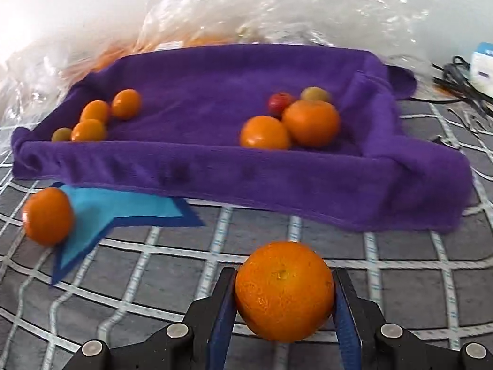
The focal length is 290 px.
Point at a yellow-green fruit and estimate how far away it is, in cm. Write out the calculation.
Position in the image: (314, 93)
Edges: (301, 92), (330, 95)
Size in pixels = sqrt((330 - 301)^2 + (95 - 92)^2) = 29 px
True size ≈ 2.4 cm
Depth = focal length * true size / size in pixels = 290 * 2.4 / 29 = 24.0 cm
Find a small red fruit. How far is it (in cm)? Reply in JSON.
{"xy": [279, 102], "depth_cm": 22.9}
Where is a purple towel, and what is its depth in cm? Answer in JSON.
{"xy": [378, 178], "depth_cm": 14.6}
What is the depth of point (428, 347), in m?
0.07
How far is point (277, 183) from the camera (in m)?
0.16
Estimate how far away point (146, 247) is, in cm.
15.8
